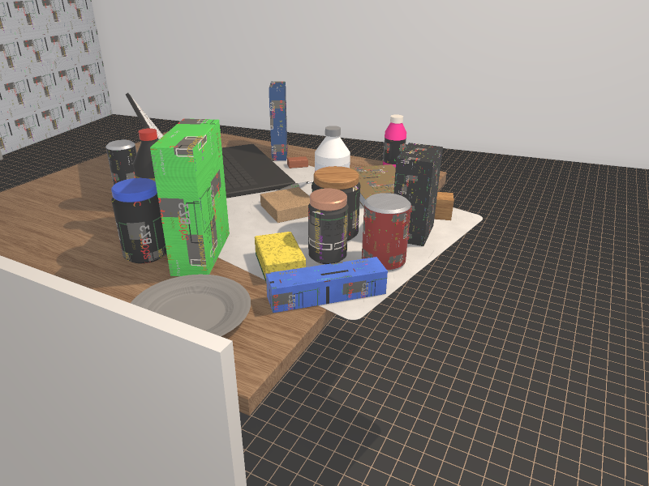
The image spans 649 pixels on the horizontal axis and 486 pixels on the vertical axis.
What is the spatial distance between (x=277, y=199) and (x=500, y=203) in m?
1.953

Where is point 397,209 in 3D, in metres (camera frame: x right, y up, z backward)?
(0.113, 0.052, -0.793)

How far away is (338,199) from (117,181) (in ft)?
1.529

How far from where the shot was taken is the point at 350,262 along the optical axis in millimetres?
784

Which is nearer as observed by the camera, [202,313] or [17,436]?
[202,313]

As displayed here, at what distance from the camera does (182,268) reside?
0.816 metres

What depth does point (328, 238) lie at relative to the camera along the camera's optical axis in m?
0.831

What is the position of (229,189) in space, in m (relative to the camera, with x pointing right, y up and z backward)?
(-0.205, 0.116, -1.112)

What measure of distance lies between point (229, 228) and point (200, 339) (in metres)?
0.479

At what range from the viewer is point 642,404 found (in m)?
1.472

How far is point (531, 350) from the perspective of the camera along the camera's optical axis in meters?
1.675

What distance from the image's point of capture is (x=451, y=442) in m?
1.350

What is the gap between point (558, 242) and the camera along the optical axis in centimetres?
232.4

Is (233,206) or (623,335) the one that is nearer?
(233,206)

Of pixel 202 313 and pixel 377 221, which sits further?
pixel 377 221

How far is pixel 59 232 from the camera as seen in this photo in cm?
95.7

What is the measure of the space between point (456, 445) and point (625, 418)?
496 mm
